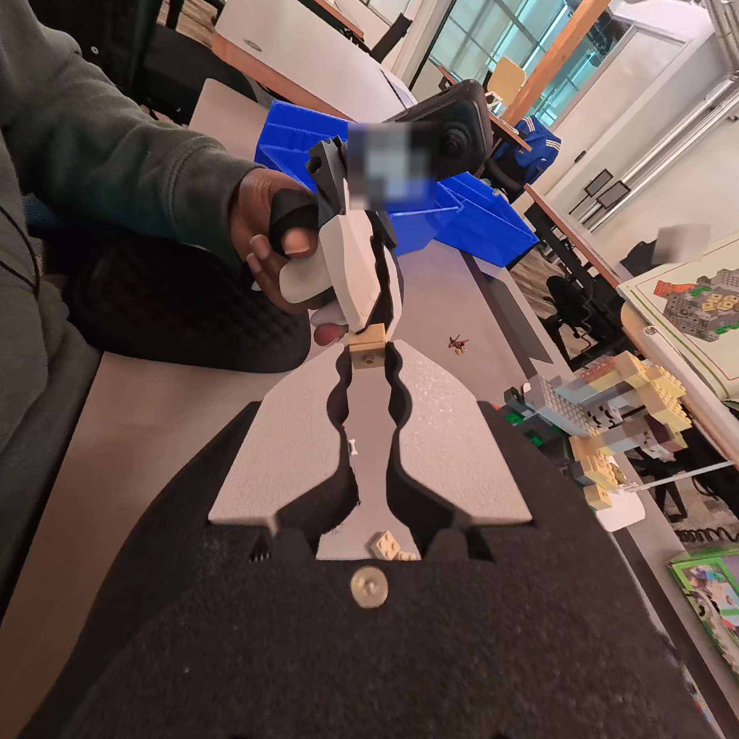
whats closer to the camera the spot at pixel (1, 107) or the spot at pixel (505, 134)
the spot at pixel (1, 107)
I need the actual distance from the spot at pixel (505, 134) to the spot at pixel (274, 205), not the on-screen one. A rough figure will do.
148 inches
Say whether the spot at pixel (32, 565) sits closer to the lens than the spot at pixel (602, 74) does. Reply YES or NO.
YES
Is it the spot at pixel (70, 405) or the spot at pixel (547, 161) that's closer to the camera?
the spot at pixel (70, 405)
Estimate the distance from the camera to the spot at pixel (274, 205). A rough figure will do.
7 inches
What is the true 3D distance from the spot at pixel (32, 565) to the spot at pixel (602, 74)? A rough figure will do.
267 inches
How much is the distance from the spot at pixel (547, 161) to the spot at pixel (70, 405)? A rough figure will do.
189 inches
